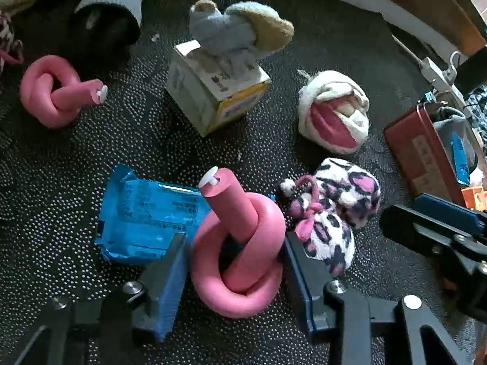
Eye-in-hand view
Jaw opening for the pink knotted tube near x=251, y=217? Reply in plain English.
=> To fit around the pink knotted tube near x=251, y=217, the fingers should spread 4.2 centimeters.
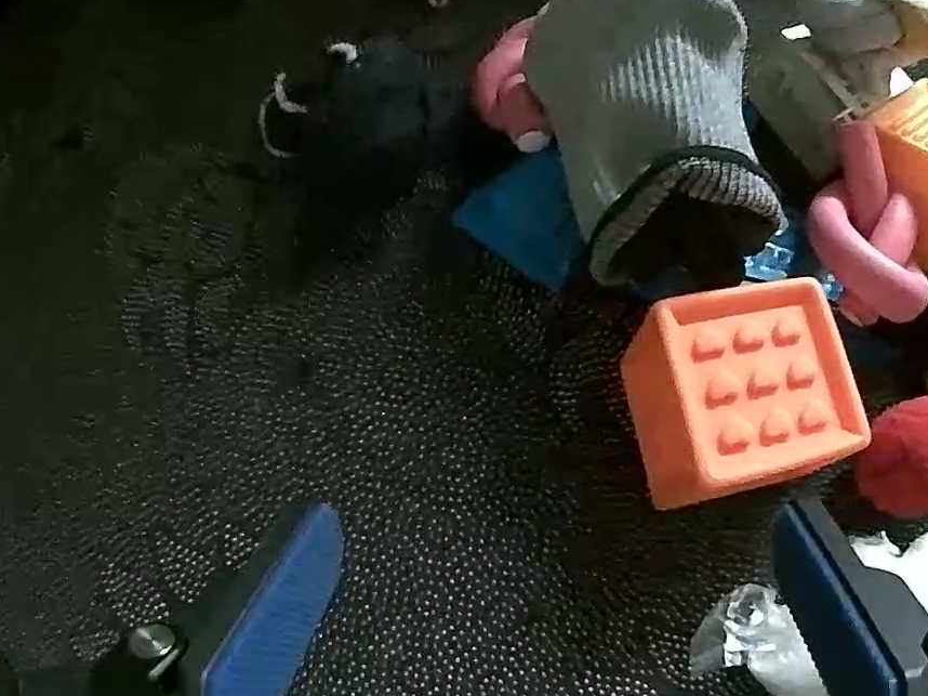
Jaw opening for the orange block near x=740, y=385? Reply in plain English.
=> To fit around the orange block near x=740, y=385, the fingers should spread 6.4 centimeters.
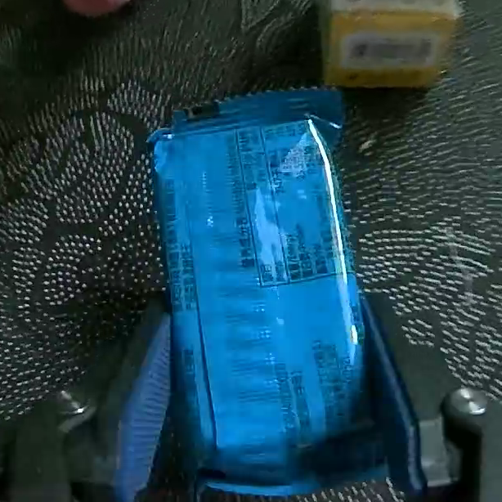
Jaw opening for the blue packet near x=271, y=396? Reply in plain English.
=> To fit around the blue packet near x=271, y=396, the fingers should spread 4.2 centimeters.
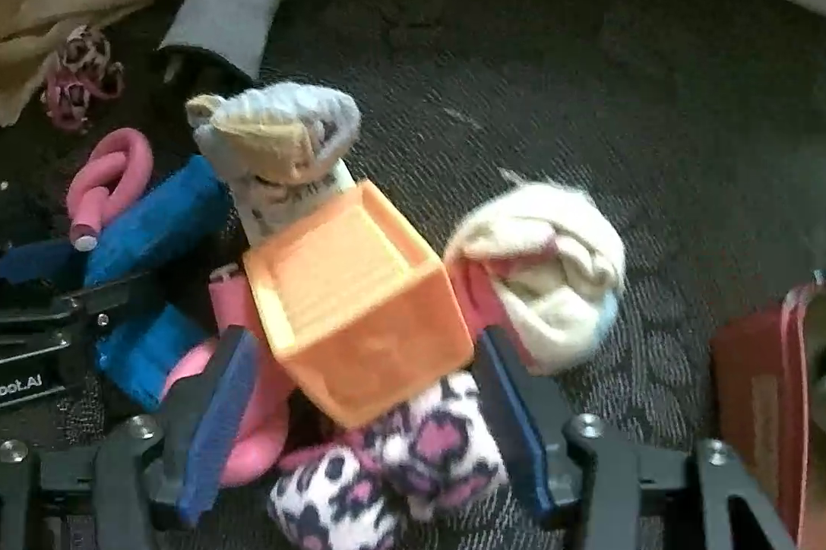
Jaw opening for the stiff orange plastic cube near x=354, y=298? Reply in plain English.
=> To fit around the stiff orange plastic cube near x=354, y=298, the fingers should spread 5.2 centimeters.
